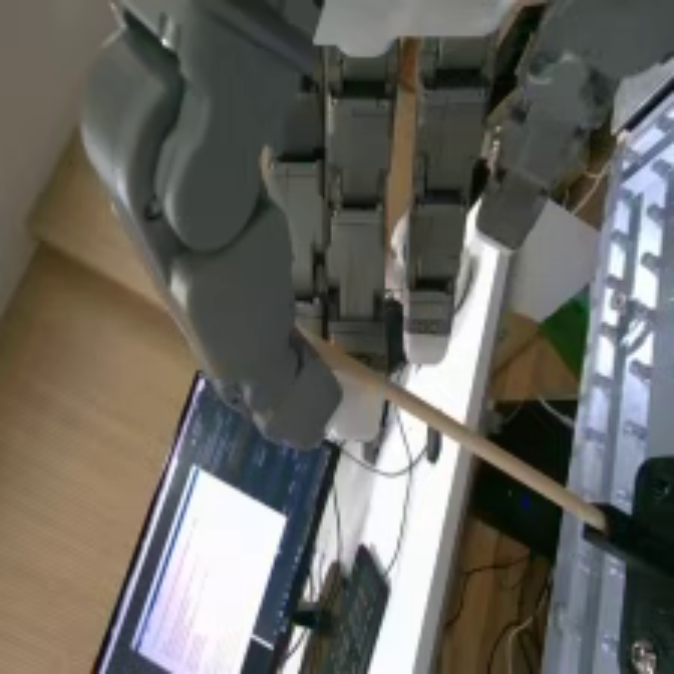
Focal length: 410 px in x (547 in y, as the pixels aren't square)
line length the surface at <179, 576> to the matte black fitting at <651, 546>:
0.8 meters.
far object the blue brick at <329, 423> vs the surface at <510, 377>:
Can't see any blue brick.
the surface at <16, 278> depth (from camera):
2.3 meters.
